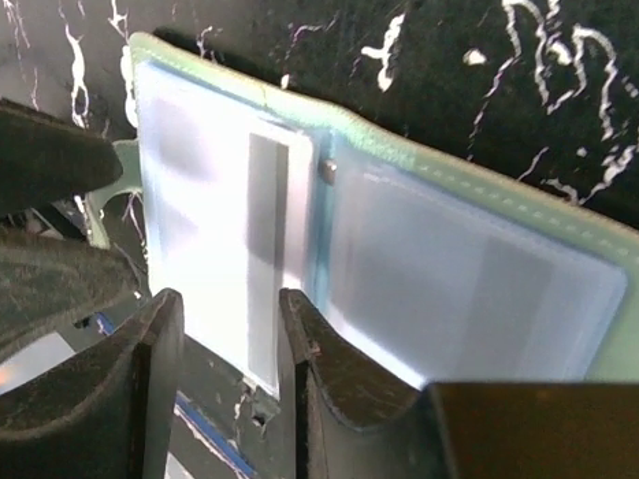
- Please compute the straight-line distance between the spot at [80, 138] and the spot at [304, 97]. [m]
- 0.063 m
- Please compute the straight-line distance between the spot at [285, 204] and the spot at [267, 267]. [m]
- 0.024 m
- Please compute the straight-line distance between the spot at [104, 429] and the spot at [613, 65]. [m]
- 0.095 m
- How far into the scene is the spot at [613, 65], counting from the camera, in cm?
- 9.9 cm
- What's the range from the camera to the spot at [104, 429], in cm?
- 7.6 cm
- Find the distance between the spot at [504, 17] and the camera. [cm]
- 10.7 cm
